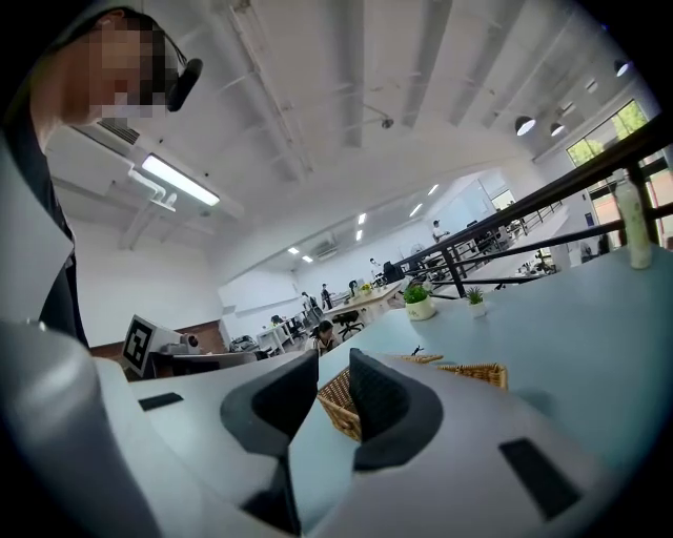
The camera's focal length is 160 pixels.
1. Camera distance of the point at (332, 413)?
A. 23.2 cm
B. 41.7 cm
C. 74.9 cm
A. 23.2 cm
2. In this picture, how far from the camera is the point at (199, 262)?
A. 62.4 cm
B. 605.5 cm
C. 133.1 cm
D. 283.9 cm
D. 283.9 cm
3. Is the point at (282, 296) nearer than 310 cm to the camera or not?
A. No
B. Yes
A. No
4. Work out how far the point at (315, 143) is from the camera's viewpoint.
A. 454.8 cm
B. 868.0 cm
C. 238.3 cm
C. 238.3 cm
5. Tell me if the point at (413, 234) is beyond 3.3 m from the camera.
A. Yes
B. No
A. Yes
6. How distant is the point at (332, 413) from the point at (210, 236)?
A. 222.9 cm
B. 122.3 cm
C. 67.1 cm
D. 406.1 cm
D. 406.1 cm
